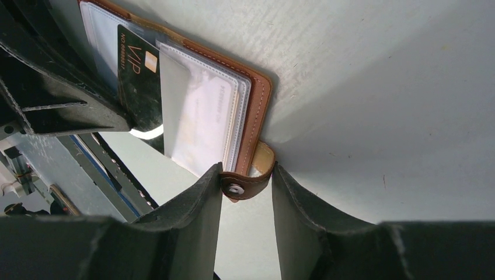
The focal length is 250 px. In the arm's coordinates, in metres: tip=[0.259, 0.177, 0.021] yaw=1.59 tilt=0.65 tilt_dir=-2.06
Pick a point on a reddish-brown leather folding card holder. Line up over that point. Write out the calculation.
Reddish-brown leather folding card holder: pixel (261, 99)
Going straight down, the gripper lands at: (251, 164)
Error right in the image ~ 0.005 m
Error up in the image ~ 0.044 m
Image right, in the arm's axes = (cos(yaw), sin(yaw)) = (cos(1.59), sin(1.59)) = (-0.019, 1.000)
Image up, in the arm's axes = (-sin(yaw), cos(yaw)) = (-1.000, -0.019)
Move = error right * image right + error up * image up = 0.005 * (-0.019, 1.000) + 0.044 * (-1.000, -0.019) = (-0.044, 0.004) m
Target = tip + move = (0.259, 0.177) + (-0.044, 0.004) = (0.215, 0.181) m
Distance to move = sqrt((-0.044)**2 + 0.004**2) = 0.044 m
Lined up to begin with (within 0.02 m)? 0.044 >= 0.02, so no
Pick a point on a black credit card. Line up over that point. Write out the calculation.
Black credit card: pixel (135, 73)
Going straight down, the gripper lands at: (251, 164)
Error right in the image ~ -0.085 m
Error up in the image ~ 0.043 m
Image right, in the arm's axes = (cos(yaw), sin(yaw)) = (cos(1.59), sin(1.59)) = (-0.019, 1.000)
Image up, in the arm's axes = (-sin(yaw), cos(yaw)) = (-1.000, -0.019)
Move = error right * image right + error up * image up = -0.085 * (-0.019, 1.000) + 0.043 * (-1.000, -0.019) = (-0.041, -0.086) m
Target = tip + move = (0.259, 0.177) + (-0.041, -0.086) = (0.218, 0.091) m
Distance to move = sqrt((-0.041)**2 + (-0.086)**2) = 0.095 m
Lined up to begin with (within 0.02 m)? 0.095 >= 0.02, so no
